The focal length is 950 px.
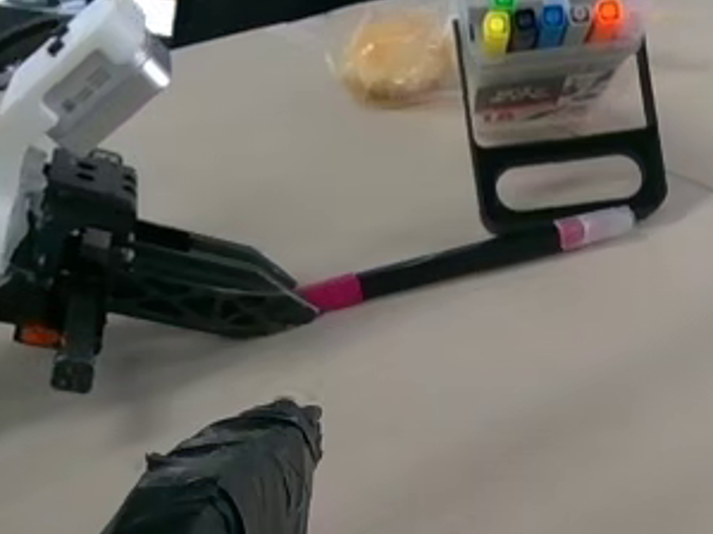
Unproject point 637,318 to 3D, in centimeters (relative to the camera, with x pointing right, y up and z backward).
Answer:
(9.4, -1.7, -30.4)

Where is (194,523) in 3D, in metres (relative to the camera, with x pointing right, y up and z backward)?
(-0.012, -0.019, -0.070)

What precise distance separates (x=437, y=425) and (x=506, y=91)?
0.148 metres

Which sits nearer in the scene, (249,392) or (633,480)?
(633,480)

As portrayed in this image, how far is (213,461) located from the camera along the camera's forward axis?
80 millimetres

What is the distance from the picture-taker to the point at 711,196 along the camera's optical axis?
1.224 feet

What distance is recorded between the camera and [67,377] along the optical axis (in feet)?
0.948

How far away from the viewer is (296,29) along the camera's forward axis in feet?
2.366

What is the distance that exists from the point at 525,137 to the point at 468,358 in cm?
11.4

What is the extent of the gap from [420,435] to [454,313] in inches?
2.65

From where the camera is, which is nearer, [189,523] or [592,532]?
[189,523]

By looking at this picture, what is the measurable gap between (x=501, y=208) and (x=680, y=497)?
0.533ft

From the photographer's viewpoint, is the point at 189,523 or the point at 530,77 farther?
the point at 530,77

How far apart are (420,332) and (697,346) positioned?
3.60 inches

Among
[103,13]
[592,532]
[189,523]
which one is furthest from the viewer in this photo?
[103,13]

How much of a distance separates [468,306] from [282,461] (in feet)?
0.800

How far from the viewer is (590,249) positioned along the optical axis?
0.352m

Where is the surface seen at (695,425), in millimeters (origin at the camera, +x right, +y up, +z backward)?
(94, -44, -250)

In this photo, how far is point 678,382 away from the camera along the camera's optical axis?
268mm

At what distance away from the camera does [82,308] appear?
0.975 feet

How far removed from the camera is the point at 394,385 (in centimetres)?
29.6

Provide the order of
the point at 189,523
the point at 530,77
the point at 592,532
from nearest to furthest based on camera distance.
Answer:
the point at 189,523
the point at 592,532
the point at 530,77

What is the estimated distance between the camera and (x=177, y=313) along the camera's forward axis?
318 mm
